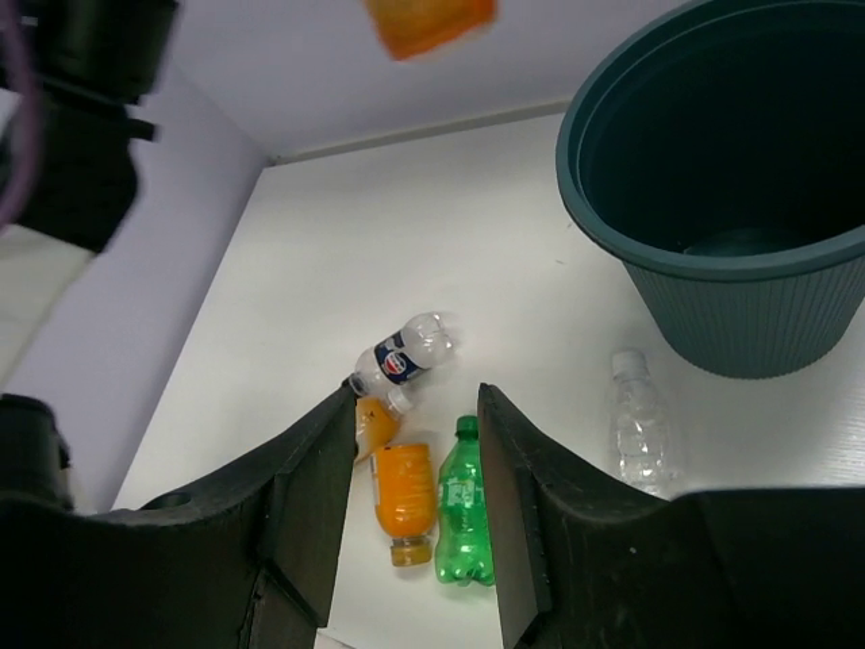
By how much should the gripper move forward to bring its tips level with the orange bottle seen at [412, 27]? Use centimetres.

19.5 cm forward.

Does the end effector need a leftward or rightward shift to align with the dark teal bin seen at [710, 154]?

The answer is right.

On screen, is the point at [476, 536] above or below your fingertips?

In the frame, the point at [476, 536] is below the fingertips.

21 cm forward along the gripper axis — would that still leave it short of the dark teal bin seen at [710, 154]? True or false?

true

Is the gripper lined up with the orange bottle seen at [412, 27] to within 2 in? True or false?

true

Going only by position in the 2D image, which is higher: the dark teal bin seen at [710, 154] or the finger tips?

The dark teal bin seen at [710, 154] is higher in the 2D image.

